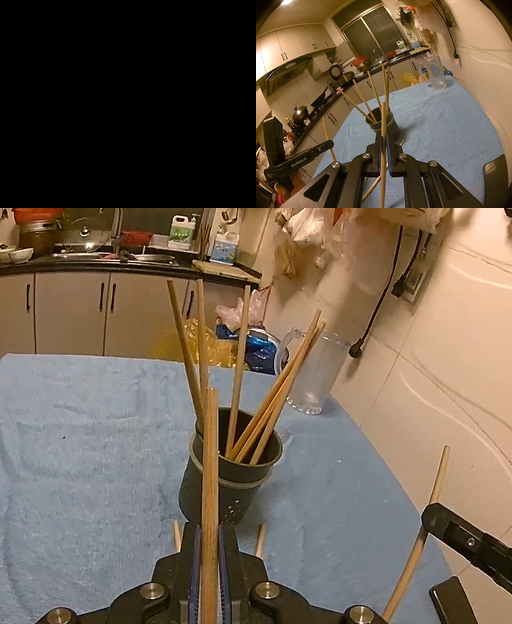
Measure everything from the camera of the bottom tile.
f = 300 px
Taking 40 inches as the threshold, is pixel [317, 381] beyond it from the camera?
no
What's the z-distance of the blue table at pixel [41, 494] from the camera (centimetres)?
approx. 24.4 centimetres
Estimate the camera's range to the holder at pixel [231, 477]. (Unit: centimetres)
approx. 24.7 centimetres
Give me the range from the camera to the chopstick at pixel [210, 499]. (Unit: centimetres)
approx. 12.1 centimetres
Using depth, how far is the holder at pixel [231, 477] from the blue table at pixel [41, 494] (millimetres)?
approx. 199 millimetres
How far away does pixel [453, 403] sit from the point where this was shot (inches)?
approx. 20.5 inches
